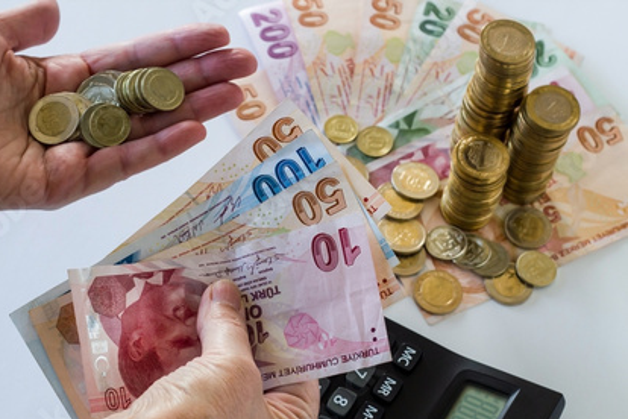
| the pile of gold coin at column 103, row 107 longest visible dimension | 7.3 centimetres. |
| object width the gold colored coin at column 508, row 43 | 2.6 centimetres. |
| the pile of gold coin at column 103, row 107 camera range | 60.4 centimetres. |
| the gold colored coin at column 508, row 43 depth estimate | 59.2 centimetres. |
